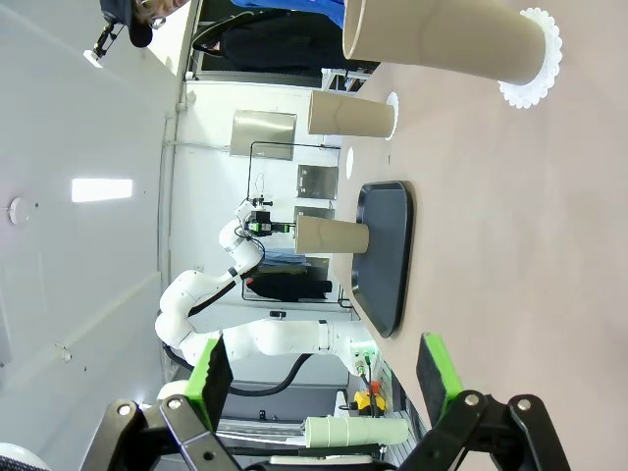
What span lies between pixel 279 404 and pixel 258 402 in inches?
12.01

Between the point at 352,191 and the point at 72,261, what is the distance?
224.1 centimetres

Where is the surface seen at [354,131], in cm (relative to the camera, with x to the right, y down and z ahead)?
(6.6, -21.4, 65.0)

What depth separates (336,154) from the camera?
4.318m

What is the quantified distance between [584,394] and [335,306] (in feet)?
14.297

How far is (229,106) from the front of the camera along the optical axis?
412.0cm

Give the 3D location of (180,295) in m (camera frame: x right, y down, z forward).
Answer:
(-0.464, 0.168, 1.117)

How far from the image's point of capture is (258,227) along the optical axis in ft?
3.732

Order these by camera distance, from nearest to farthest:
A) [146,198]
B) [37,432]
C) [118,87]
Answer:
[37,432] < [118,87] < [146,198]

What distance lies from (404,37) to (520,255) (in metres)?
0.195

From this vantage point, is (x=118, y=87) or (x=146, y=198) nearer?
(x=118, y=87)

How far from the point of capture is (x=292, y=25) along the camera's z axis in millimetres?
2001

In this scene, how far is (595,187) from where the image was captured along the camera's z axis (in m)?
0.184

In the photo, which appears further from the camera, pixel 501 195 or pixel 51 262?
pixel 51 262

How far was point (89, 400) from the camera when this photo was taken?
229.6 centimetres

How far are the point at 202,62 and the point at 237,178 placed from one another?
5.370 feet

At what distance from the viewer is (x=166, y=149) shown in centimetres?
385.4

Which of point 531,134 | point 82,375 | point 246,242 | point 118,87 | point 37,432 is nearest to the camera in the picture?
point 531,134

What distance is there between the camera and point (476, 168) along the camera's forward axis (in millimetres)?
344

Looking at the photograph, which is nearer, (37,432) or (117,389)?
(37,432)

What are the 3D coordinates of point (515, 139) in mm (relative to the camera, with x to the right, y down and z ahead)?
(174, -94, 275)

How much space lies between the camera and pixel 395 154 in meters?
0.613

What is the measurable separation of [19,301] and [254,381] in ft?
11.038
